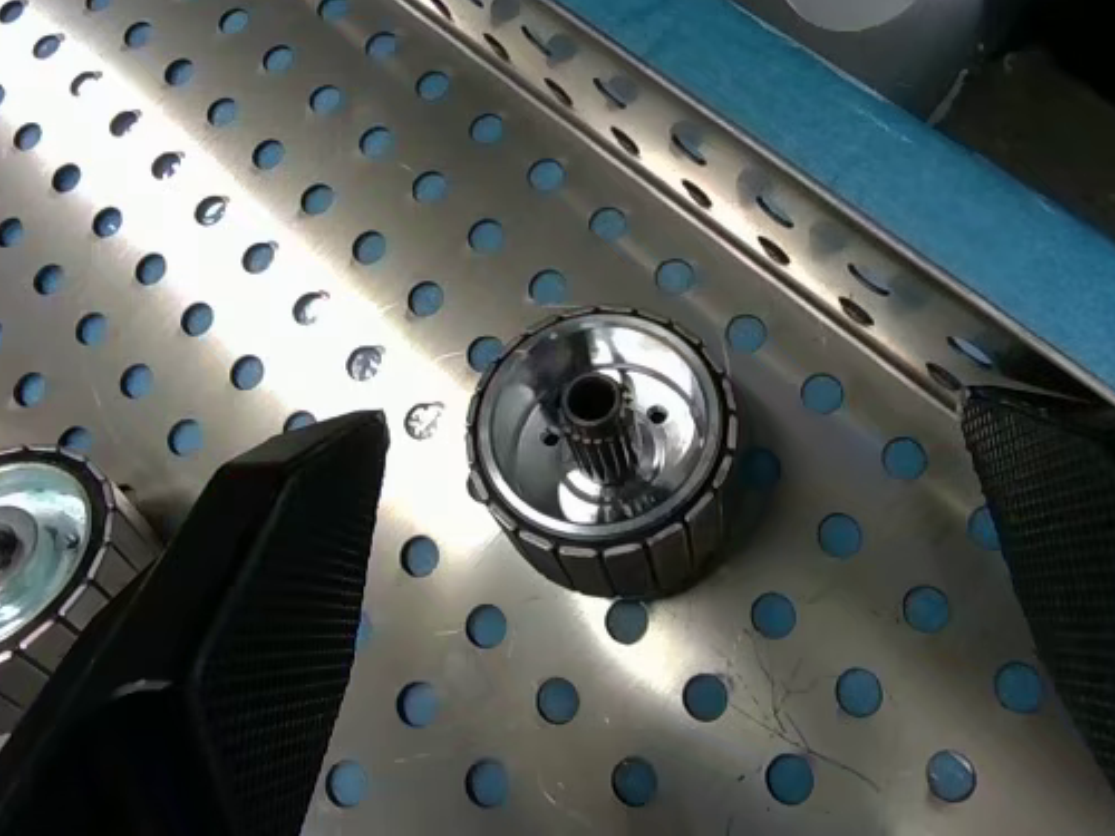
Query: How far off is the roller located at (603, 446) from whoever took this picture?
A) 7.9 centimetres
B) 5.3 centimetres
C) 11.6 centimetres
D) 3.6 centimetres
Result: C
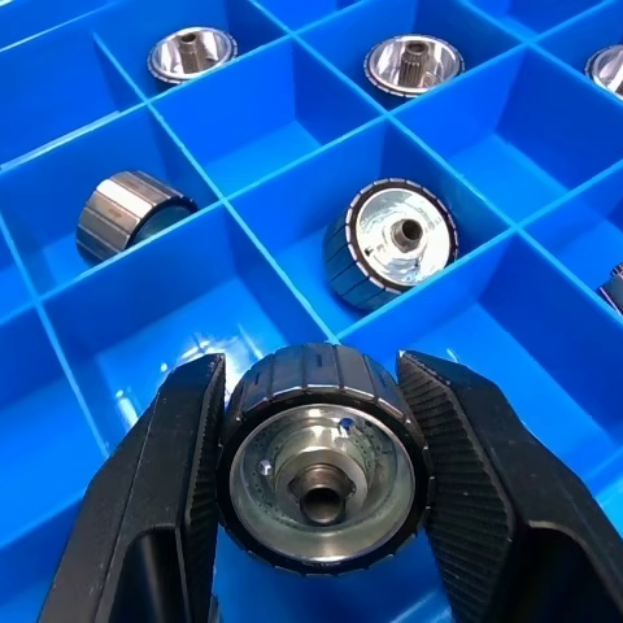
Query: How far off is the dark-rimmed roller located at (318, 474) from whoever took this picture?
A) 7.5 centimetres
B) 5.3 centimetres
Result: A
